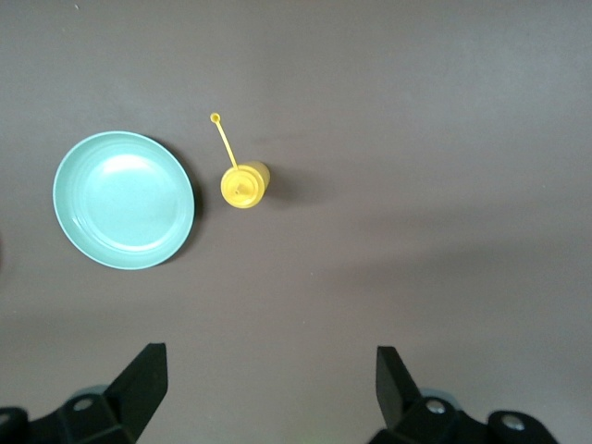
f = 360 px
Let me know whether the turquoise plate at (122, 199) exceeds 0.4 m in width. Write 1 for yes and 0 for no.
0
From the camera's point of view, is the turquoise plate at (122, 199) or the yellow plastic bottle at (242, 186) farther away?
The turquoise plate
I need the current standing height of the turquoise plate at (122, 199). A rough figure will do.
Roughly 0.02 m
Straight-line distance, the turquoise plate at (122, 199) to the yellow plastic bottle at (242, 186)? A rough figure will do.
Roughly 0.25 m
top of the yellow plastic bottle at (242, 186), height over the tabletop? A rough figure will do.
Roughly 0.15 m
